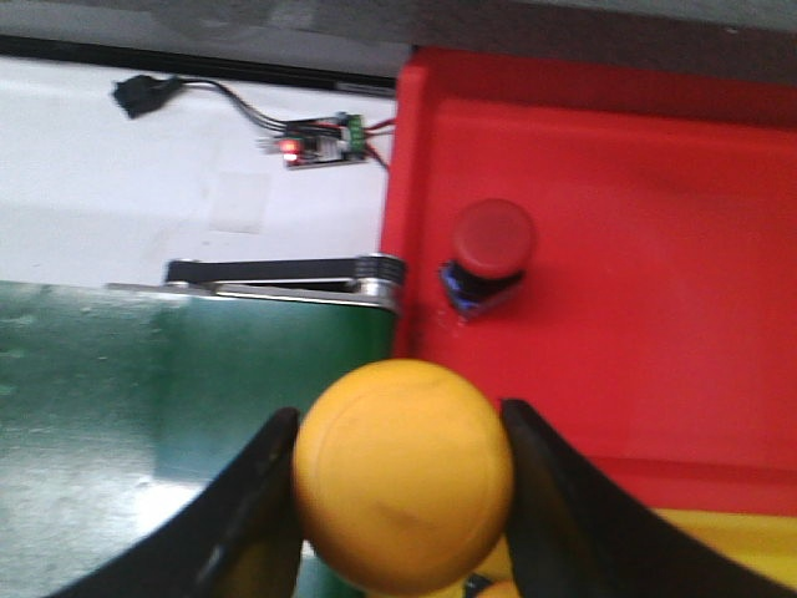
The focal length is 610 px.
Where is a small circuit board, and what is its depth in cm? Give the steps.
Position in the image: (333, 140)
Endpoints: (264, 146), (366, 136)
Apparent span = sqrt((366 - 264)**2 + (146 - 136)**2) = 102 px
Real span ~ 6.4 cm
Distance from the camera = focal length * real span / apparent span = 610 * 6.4 / 102 = 38.3 cm
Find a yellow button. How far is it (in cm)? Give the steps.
Position in the image: (402, 460)
Endpoints: (294, 477), (511, 477)
Apparent span = 511 - 294 = 217 px
Real span ~ 3.4 cm
Distance from the camera = focal length * real span / apparent span = 610 * 3.4 / 217 = 9.6 cm
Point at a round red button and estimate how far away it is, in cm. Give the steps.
Position in the image: (493, 229)
Endpoints: (453, 239), (536, 239)
Apparent span = 536 - 453 = 83 px
Real span ~ 3.6 cm
Distance from the camera = focal length * real span / apparent span = 610 * 3.6 / 83 = 26.5 cm
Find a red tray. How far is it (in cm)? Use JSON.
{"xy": [645, 333], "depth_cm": 33.4}
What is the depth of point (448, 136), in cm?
38.2
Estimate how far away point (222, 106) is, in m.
0.393
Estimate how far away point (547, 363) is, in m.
0.326
